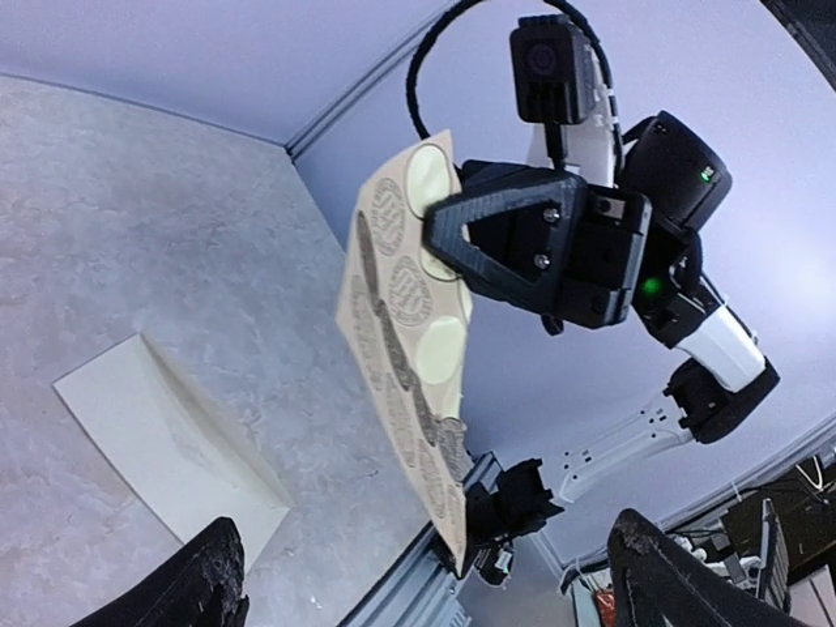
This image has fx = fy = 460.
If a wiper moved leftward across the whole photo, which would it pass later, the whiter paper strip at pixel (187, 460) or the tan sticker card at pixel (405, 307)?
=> the whiter paper strip
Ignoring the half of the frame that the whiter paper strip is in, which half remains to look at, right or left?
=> right
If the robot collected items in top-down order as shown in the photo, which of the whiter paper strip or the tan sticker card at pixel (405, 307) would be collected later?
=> the whiter paper strip
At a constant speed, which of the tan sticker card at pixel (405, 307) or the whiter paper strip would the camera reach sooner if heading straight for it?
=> the tan sticker card
